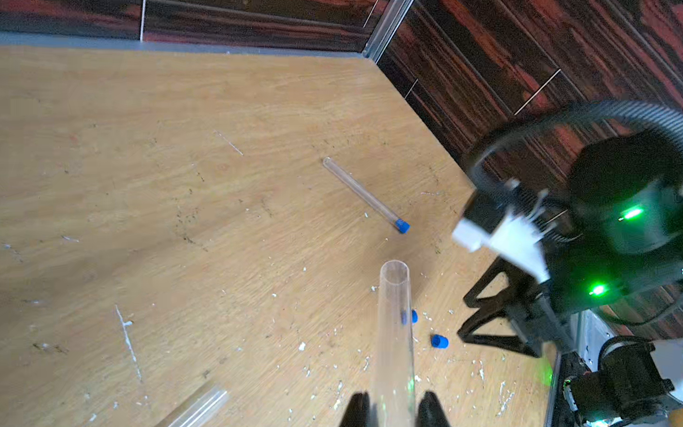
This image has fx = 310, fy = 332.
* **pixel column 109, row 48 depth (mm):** 416
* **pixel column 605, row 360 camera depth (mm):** 395
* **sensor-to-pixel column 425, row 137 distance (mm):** 696
